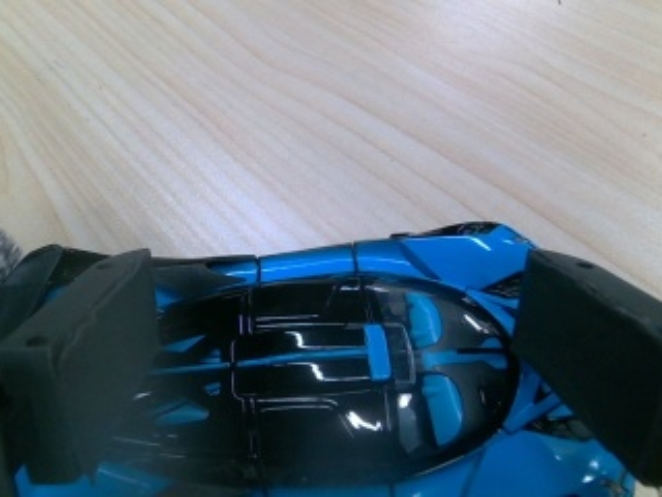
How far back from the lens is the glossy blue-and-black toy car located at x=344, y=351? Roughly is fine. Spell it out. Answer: ninety-one millimetres
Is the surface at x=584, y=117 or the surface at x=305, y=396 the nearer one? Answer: the surface at x=305, y=396
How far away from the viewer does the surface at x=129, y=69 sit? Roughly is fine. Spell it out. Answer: one hundred eighty-one millimetres
